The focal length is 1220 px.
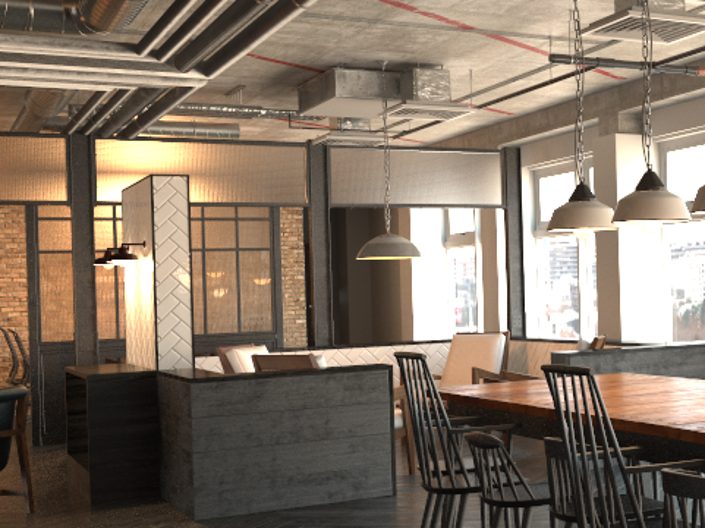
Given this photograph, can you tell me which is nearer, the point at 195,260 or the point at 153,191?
the point at 153,191

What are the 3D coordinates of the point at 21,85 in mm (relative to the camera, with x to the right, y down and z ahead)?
(-2034, -1163, 9166)

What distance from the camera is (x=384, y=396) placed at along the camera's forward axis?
8.06 metres

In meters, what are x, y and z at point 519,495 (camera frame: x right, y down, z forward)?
(0.64, 0.91, 4.86)

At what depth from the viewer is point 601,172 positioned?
37.0 ft

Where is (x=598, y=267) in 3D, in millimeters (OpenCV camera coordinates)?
(2222, 31, 11379)

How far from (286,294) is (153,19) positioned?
859 cm

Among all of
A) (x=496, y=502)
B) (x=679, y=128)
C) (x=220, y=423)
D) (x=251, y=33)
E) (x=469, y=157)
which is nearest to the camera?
(x=496, y=502)

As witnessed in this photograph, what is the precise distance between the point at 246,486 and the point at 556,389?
4143 millimetres

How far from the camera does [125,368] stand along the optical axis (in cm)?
927

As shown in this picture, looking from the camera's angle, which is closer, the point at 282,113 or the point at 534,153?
the point at 282,113

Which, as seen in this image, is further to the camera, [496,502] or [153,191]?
[153,191]

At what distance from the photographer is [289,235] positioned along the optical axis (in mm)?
17168

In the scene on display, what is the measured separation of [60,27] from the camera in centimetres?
748

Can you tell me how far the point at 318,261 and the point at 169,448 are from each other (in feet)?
13.5

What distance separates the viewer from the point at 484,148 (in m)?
12.8

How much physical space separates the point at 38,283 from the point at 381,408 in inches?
217

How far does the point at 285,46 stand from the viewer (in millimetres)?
9548

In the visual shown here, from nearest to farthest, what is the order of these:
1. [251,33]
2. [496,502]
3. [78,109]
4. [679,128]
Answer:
1. [496,502]
2. [251,33]
3. [679,128]
4. [78,109]

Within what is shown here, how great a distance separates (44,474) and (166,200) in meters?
2.73

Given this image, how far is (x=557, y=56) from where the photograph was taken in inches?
314

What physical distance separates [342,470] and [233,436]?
676 mm

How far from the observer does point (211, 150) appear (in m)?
12.1
